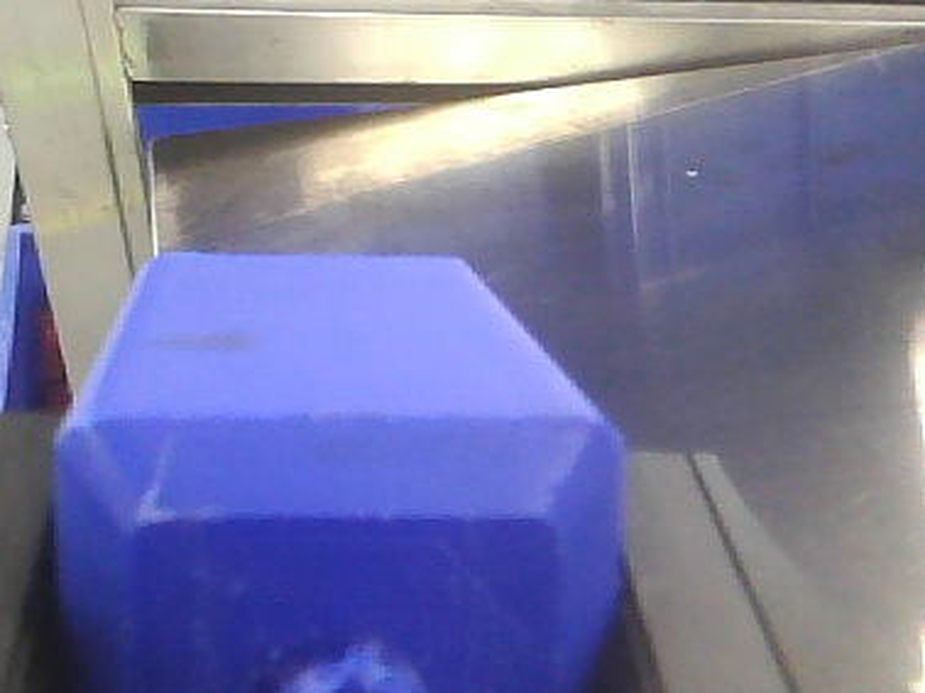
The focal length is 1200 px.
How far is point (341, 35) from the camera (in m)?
0.639
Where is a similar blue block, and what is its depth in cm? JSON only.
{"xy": [341, 493], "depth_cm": 7.7}
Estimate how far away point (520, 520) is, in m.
0.076
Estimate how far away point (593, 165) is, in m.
0.592
